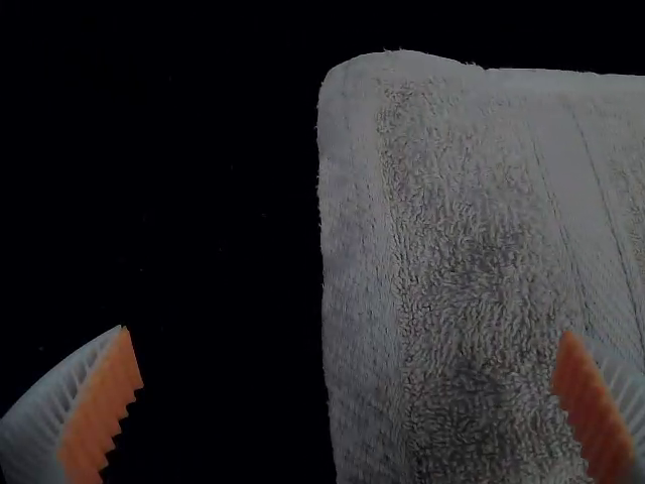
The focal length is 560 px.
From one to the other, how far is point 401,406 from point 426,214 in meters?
0.050

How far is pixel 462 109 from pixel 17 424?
14.1cm

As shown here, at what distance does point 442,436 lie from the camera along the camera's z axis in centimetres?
12.3

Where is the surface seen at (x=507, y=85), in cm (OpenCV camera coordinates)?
(4.9, -5.3, 16.3)

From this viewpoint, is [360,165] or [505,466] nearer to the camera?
[505,466]

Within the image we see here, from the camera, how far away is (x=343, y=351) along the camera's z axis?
0.422ft

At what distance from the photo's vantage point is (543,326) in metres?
0.133

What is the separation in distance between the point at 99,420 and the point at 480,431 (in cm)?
8.6

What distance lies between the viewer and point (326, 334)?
5.19 inches

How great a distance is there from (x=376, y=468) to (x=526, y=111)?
112mm

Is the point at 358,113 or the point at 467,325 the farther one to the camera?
the point at 358,113

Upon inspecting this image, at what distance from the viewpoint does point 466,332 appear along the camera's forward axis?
0.132 meters

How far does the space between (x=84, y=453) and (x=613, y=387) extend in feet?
0.342

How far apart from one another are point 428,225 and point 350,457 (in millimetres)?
62

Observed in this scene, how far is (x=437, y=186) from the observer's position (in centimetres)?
14.6

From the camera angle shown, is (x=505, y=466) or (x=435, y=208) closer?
(x=505, y=466)

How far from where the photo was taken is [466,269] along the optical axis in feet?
0.453

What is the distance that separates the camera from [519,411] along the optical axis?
12.4 cm

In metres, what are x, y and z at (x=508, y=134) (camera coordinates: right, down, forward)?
(0.046, -0.035, 0.155)

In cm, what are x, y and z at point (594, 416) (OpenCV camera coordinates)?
(4.9, 3.3, 9.8)

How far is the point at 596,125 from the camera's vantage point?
0.520ft
